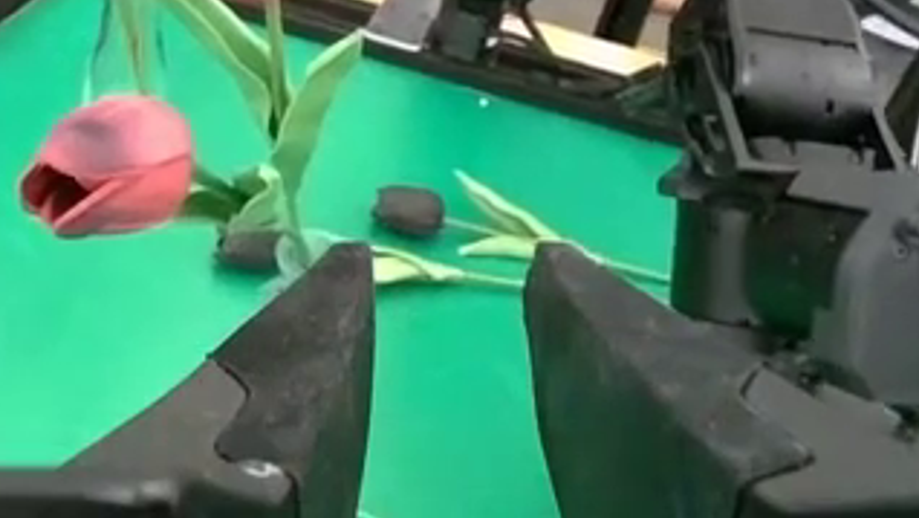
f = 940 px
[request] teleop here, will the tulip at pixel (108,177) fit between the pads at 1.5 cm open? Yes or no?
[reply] No.
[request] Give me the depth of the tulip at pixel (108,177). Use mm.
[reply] Approximately 208 mm.
